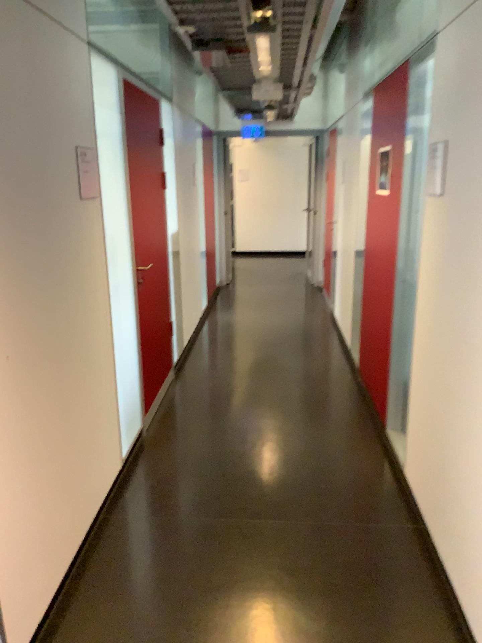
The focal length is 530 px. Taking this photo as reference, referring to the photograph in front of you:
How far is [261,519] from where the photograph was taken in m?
2.53

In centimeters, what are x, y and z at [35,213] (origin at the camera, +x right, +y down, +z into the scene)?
(-70, -34, 182)

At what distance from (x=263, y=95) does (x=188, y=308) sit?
1987mm

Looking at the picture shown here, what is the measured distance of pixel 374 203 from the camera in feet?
12.2

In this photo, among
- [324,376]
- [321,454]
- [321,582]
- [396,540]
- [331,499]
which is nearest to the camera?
[321,582]

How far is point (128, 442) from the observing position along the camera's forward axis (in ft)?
9.86

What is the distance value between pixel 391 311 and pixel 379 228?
0.79m

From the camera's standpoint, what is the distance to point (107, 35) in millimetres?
2586

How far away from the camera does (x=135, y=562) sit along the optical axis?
2.26 metres

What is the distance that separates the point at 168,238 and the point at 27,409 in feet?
6.78

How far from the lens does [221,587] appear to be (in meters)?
2.10

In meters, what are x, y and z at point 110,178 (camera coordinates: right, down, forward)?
(-0.61, -0.64, 2.52)

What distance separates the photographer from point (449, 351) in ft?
6.79

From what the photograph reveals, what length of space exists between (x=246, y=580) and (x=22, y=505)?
96cm

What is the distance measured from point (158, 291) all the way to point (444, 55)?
6.93 feet

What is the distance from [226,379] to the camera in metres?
4.29

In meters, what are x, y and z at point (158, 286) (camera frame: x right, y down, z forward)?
(-0.53, -0.18, 3.43)

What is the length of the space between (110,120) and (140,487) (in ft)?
6.08

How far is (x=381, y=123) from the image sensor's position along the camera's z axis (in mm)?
3592

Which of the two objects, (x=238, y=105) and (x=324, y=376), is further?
(x=238, y=105)

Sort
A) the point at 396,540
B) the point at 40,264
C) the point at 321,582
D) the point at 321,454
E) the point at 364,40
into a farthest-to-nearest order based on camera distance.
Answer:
the point at 364,40 → the point at 321,454 → the point at 396,540 → the point at 321,582 → the point at 40,264

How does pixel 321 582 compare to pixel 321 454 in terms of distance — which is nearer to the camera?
pixel 321 582

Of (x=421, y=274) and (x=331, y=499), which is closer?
(x=421, y=274)
